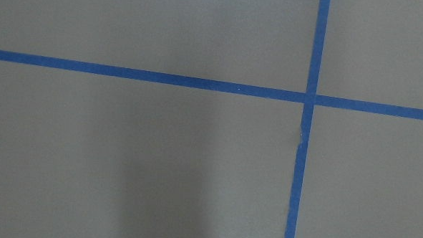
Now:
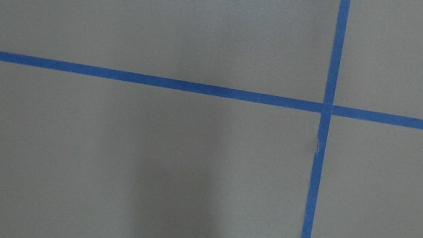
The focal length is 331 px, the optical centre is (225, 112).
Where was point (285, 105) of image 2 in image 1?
[266, 96]
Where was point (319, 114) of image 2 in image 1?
[302, 104]
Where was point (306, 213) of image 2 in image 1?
[291, 206]
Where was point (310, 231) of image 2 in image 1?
[295, 224]
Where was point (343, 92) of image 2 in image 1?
[327, 82]
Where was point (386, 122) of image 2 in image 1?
[370, 111]
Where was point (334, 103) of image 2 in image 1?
[317, 93]
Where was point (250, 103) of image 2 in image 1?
[231, 95]
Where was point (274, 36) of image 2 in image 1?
[254, 24]
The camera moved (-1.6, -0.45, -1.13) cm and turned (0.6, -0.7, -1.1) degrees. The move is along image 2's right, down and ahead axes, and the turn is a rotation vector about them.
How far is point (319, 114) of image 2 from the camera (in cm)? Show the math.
Same point in image 1: (302, 104)
Lens distortion: small
With the camera's turn undone = (302, 104) rotated by (-0.6, 0.7, 1.1) degrees = (306, 109)
Shift in x = 306 − 319 = -13 px
Pixels from centre = 306 − 225 = 81 px
Depth = (focal length × move right − pixels from centre × move ahead) ÷ shift = (331 × (-1.6) − 81 × (-1.13)) ÷ (-13) = (-529.6 − (-91.53)) ÷ (-13) = -438.07 ÷ (-13) = 33.7 cm
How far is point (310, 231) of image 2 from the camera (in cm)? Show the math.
Same point in image 1: (295, 224)
Lens distortion: small
With the camera's turn undone = (295, 224) rotated by (-0.6, 0.7, 1.1) degrees = (297, 230)
Shift in x = 297 − 310 = -13 px
Pixels from centre = 297 − 225 = 72 px
Depth = (focal length × move right − pixels from centre × move ahead) ÷ shift = (331 × (-1.6) − 72 × (-1.13)) ÷ (-13) = (-529.6 − (-81.36)) ÷ (-13) = -448.24 ÷ (-13) = 34.5 cm
